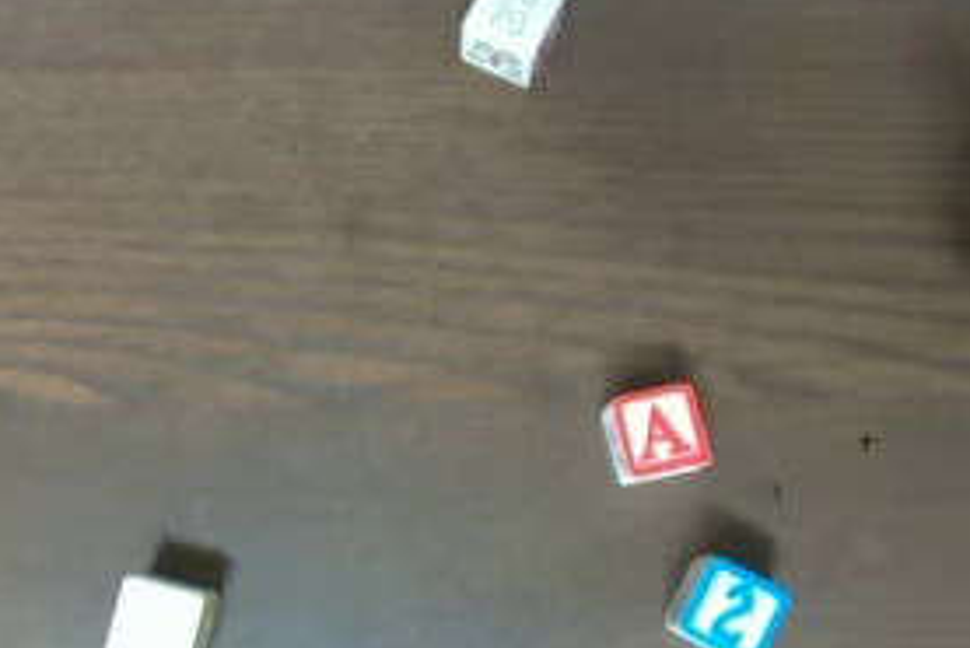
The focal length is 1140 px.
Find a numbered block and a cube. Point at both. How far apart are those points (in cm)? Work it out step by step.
Numbered block: at (733, 604), depth ≈ 39.4 cm
Cube: at (509, 26), depth ≈ 43.5 cm
Difference in the image plane ≈ 22.5 cm
Depth difference = 43.5 − 39.4 = 4.1 cm
Straight-line distance = √(difference in the image plane² + depth difference²) = √(22.5² + 4.1²) = 22.9 cm
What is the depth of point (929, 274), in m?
0.43
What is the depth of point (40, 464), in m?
0.46
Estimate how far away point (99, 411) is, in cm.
46.0
